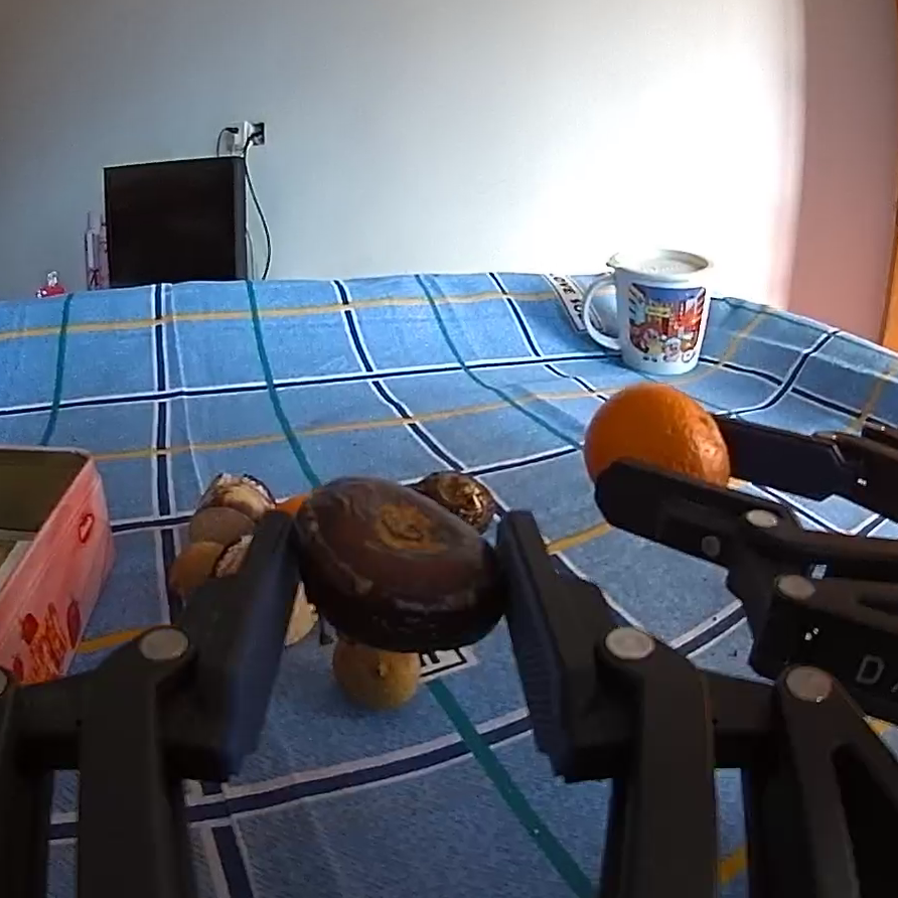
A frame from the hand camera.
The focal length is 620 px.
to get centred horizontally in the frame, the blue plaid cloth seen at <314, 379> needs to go right.
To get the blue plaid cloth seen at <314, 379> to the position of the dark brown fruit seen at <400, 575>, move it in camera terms 2 inches right, 1 inch down and 14 inches back.
